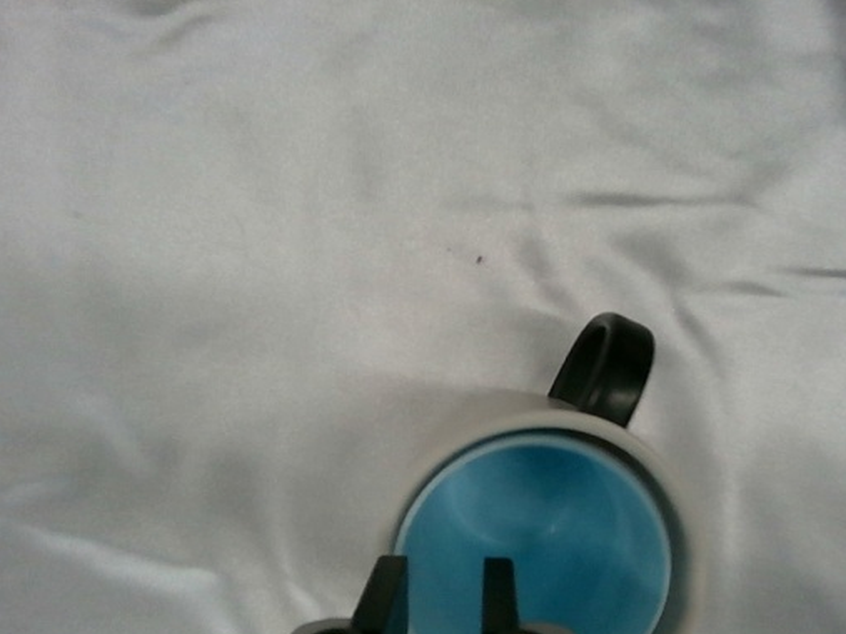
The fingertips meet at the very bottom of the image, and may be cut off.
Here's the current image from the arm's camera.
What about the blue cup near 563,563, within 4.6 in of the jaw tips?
Yes.
